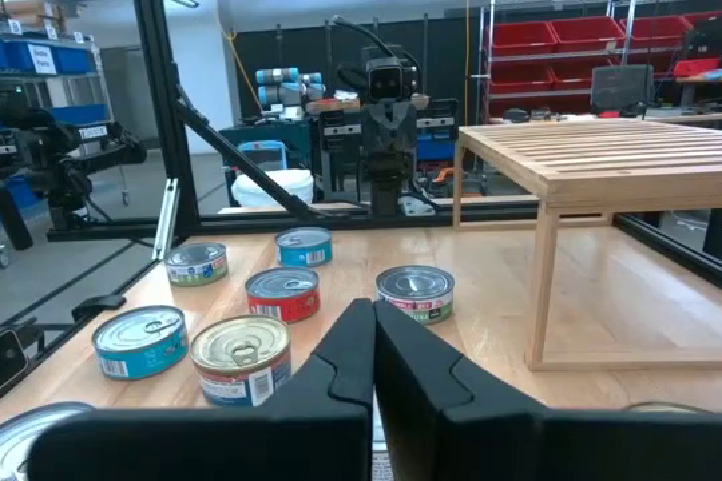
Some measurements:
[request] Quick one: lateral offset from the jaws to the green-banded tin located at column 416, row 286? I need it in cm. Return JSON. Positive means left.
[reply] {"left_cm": -7.7}
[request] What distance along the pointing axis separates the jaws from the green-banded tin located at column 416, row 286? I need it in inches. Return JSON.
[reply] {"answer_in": 12.9}
